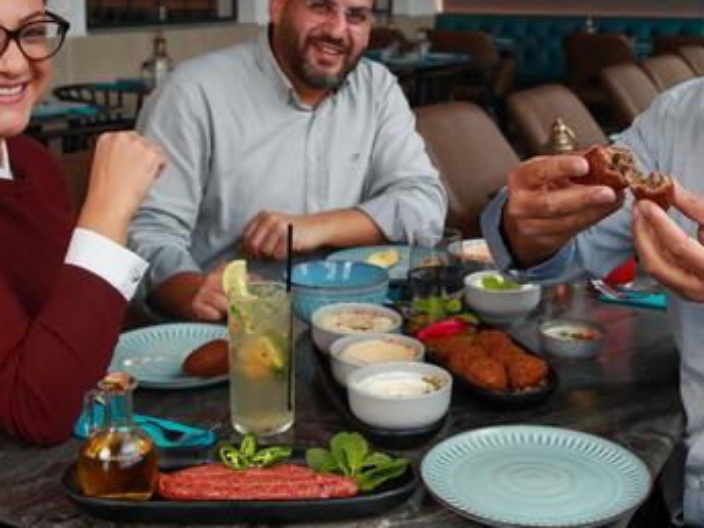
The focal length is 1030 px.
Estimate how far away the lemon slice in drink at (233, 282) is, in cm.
123.4
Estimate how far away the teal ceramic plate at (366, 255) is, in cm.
194.0
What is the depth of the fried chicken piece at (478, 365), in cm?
130.5
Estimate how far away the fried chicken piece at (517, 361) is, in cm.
132.7
